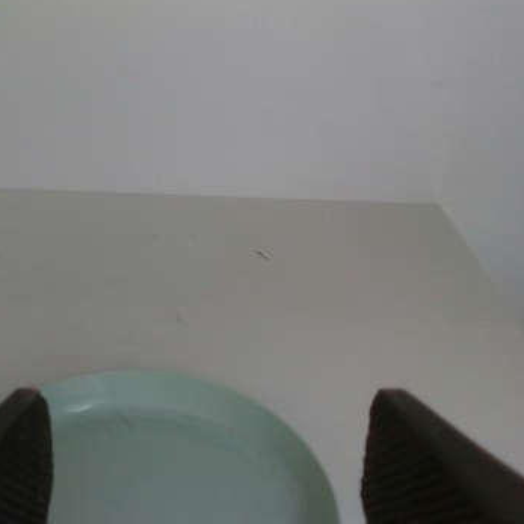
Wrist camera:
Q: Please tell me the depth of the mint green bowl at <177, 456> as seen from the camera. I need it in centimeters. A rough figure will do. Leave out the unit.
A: 34
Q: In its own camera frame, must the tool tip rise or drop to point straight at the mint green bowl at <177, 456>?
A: down
